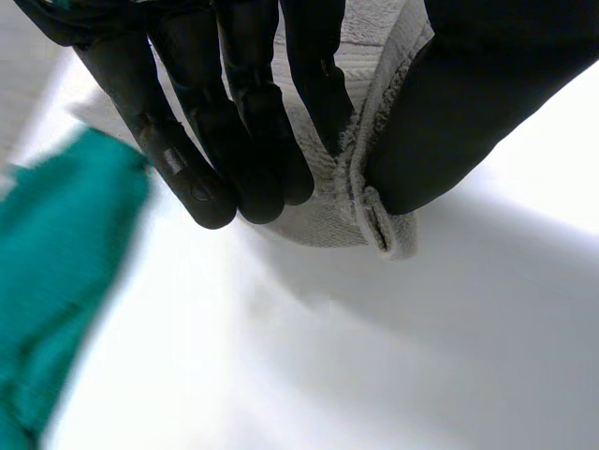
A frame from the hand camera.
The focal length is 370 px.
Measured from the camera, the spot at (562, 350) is 16 centimetres away.
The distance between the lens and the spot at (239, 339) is 21 centimetres.
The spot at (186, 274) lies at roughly 24 centimetres from the camera.
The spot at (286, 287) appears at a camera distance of 22 centimetres.
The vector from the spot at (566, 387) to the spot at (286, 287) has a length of 14 centimetres.
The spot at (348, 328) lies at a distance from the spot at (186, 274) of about 11 centimetres.
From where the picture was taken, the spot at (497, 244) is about 19 centimetres away.
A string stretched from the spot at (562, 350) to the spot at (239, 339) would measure 16 centimetres.
